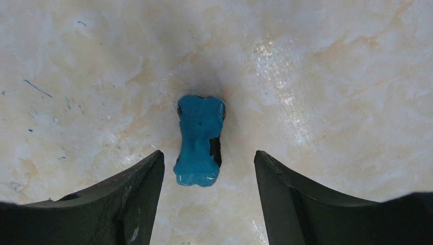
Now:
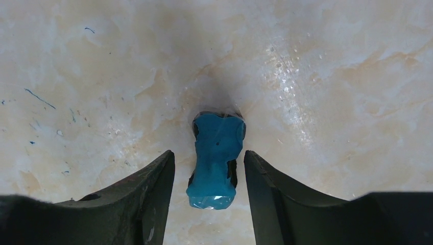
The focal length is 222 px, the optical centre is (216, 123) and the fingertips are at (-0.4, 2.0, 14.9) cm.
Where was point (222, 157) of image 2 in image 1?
[204, 135]
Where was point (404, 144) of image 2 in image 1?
[374, 122]
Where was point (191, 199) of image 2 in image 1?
[178, 177]
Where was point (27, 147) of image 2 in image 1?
[26, 135]
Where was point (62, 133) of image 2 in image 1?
[58, 120]
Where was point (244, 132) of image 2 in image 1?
[224, 112]
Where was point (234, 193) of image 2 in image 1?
[217, 171]
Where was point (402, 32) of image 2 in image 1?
[363, 17]
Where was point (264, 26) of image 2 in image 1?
[239, 15]
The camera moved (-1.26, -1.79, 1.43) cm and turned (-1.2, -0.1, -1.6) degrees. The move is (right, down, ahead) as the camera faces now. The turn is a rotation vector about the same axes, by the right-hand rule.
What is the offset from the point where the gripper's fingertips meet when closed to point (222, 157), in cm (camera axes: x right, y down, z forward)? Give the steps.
Match in image 1: (204, 135)
Lens distortion: small
With the camera's turn undone = (204, 135) rotated by (1.2, 0.1, 1.6) degrees = (204, 130)
Parallax in y = 130 - 157 = -27 px
Pixels from centre = 130 - 123 = 7 px
Depth = (focal length * move down - pixels from centre * move ahead) / parallax = (222 * (-1.79) - 7 * 1.43) / (-27) = (-397.38 - 10.01) / (-27) = -407.39 / (-27) = 15.1 cm
Right of the camera = (x - centre x) * depth / focal length = (222 - 216) * 15.1 / 222 = 0.4 cm
Down from the camera = (y - centre y) * depth / focal length = (157 - 123) * 15.1 / 222 = 2.3 cm
From the fingertips = (right, down, depth) - fingertips = (0.4, 2.3, 15.1) - (-0.4, 2.0, 14.9) = (0.8, 0.3, 0.2) cm
If I closed now, would that point be between the fingertips? yes
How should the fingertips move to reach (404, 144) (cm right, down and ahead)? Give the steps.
Match in image 1: (374, 122)
Lens distortion: small
With the camera's turn undone = (374, 122) rotated by (1.2, 0.1, 1.6) degrees = (375, 122)
Parallax in x = 375 - 404 = -29 px
Pixels from centre = 375 - 216 = 159 px
Depth = (focal length * move right - pixels from centre * move ahead) / parallax = (222 * (-1.26) - 159 * 1.43) / (-29) = (-279.72 - 227.37) / (-29) = -507.09 / (-29) = 17.5 cm
Right of the camera ≈ 15.1 cm
Down from the camera ≈ 1.7 cm
From the fingertips = (right, down, depth) - fingertips = (15.1, 1.7, 17.5) - (-0.4, 2.0, 14.9) = (15.5, -0.3, 2.6) cm
If I closed now, would that point be between the fingertips? no
